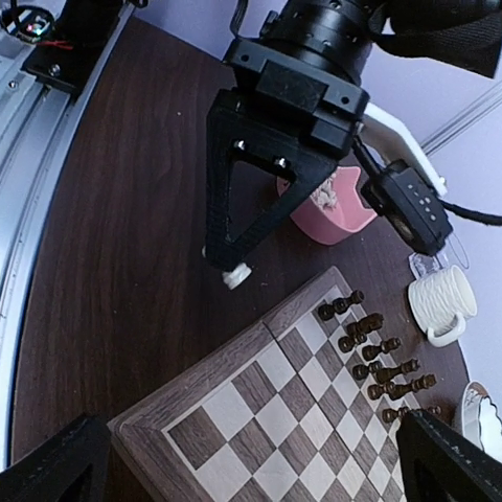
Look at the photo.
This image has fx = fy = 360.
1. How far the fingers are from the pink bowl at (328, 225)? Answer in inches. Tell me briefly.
13.2 in from the fingertips.
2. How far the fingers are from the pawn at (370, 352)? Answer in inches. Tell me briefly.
10.9 in from the fingertips.
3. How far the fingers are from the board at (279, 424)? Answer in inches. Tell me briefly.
6.4 in from the fingertips.
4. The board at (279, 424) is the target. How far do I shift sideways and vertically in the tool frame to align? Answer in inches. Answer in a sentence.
The gripper should go 0.8 in right and 4.9 in down.
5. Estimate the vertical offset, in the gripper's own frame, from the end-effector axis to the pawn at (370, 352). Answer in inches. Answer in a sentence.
In the gripper frame, the vertical correction needed to align with the pawn at (370, 352) is 5.7 in down.
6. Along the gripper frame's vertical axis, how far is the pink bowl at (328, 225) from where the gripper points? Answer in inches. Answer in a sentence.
Go 2.0 in down.
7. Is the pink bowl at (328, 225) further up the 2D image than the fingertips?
Yes.
